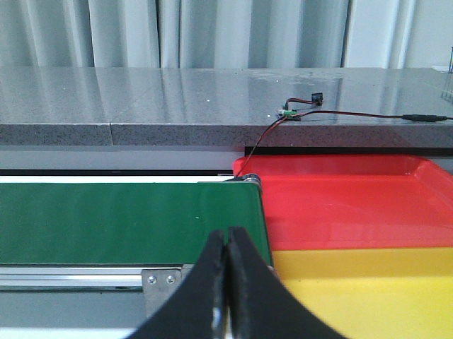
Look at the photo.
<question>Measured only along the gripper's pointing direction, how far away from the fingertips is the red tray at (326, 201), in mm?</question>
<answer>365</answer>
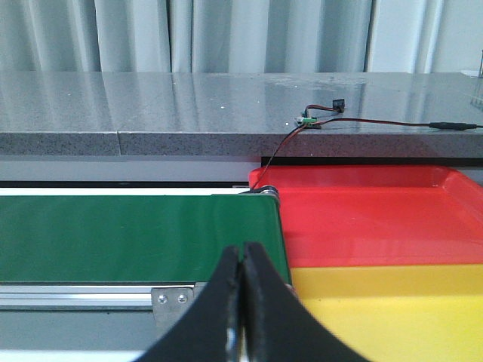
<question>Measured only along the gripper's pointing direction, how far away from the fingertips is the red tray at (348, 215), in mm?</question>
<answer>365</answer>
